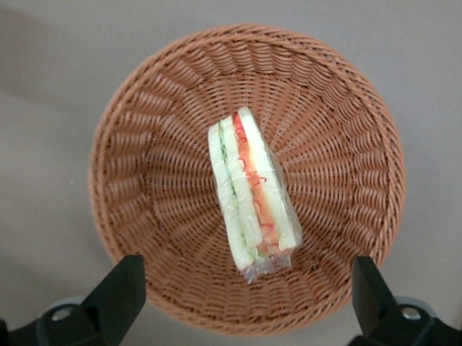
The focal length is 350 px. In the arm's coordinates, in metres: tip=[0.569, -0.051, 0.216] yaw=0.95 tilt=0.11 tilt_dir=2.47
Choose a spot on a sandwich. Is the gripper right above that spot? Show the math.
Sandwich: pixel (251, 190)
Where the gripper would land: (260, 210)
Gap right in the picture: about -0.007 m
Gap up in the picture: about 0.013 m
Picture right, in the arm's axes = (cos(yaw), sin(yaw)) = (cos(0.95), sin(0.95)) = (0.582, 0.813)
Picture up, in the arm's axes = (-sin(yaw), cos(yaw)) = (-0.813, 0.582)
Move = gap right * picture right + gap up * picture up = -0.007 * (0.582, 0.813) + 0.013 * (-0.813, 0.582) = (-0.015, 0.002) m
New position = tip + move = (0.569, -0.051) + (-0.015, 0.002) = (0.554, -0.049) m
Distance to move = sqrt((-0.015)^2 + 0.002^2) = 0.015 m
Lined up (within 0.02 m)? 0.015 < 0.02, so yes
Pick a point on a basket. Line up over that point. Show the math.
Basket: pixel (156, 107)
Where the gripper would land: (260, 210)
Gap right in the picture: about -0.105 m
Gap up in the picture: about 0.083 m
Picture right, in the arm's axes = (cos(yaw), sin(yaw)) = (cos(0.95), sin(0.95)) = (0.582, 0.813)
Picture up, in the arm's axes = (-sin(yaw), cos(yaw)) = (-0.813, 0.582)
Move = gap right * picture right + gap up * picture up = -0.105 * (0.582, 0.813) + 0.083 * (-0.813, 0.582) = (-0.129, -0.037) m
New position = tip + move = (0.569, -0.051) + (-0.129, -0.037) = (0.440, -0.088) m
Distance to move = sqrt((-0.129)^2 + (-0.037)^2) = 0.134 m
Already lined up (within 0.02 m)? 0.134 >= 0.02, so no
